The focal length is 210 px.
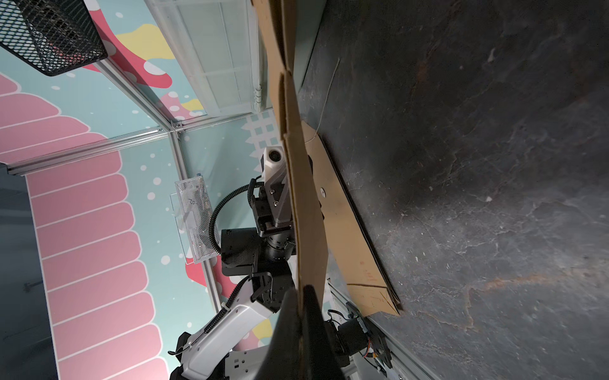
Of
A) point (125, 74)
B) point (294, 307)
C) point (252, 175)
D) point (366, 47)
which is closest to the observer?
point (294, 307)

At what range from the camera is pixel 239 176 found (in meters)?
0.872

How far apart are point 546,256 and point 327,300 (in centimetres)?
79.0

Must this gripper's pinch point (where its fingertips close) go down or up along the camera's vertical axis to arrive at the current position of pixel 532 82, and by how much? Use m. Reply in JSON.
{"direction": "up", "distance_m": 0.106}

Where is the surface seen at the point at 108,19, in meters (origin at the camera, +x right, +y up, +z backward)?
(-0.400, 0.320, -0.442)

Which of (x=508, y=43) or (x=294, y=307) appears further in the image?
(x=508, y=43)

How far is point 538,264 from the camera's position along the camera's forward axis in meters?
0.146

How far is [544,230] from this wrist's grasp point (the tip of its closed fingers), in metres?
0.165

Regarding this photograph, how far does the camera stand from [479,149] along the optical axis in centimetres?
16.1

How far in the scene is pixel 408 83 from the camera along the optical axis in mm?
206

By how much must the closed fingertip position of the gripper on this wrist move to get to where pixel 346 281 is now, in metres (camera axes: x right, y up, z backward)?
(0.124, -0.193, -0.472)

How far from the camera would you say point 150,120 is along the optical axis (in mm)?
778

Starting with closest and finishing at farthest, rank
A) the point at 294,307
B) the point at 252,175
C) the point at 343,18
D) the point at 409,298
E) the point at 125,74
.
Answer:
the point at 294,307, the point at 343,18, the point at 409,298, the point at 125,74, the point at 252,175

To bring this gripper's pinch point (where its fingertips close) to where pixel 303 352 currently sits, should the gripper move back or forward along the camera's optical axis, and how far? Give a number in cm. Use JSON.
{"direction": "back", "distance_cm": 2.1}

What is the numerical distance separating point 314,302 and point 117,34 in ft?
2.206

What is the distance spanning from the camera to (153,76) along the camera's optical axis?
612mm

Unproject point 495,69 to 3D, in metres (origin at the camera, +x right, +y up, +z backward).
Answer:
(0.127, 0.069, -0.138)

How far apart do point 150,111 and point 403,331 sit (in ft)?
2.834

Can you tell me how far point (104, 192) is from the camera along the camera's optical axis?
0.783 metres

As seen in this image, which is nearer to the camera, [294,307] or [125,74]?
[294,307]

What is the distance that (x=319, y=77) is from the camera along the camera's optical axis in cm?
38.5

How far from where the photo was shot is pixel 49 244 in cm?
73.5

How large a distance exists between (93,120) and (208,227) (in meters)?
0.487

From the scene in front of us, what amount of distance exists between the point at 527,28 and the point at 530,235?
0.121 m

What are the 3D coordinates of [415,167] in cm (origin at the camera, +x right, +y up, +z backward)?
(12.4, 1.7, -22.9)

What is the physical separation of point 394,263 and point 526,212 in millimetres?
205

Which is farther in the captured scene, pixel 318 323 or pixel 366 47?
pixel 366 47
